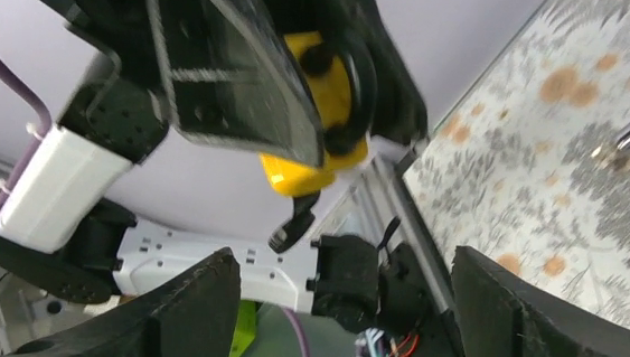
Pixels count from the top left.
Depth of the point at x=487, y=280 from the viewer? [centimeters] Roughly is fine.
11 centimeters

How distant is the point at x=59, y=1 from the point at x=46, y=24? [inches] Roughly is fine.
17 inches

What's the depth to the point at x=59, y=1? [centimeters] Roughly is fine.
26 centimeters

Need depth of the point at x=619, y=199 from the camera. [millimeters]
403 millimeters

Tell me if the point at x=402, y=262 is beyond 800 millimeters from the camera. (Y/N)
N

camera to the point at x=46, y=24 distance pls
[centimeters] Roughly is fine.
63 centimeters

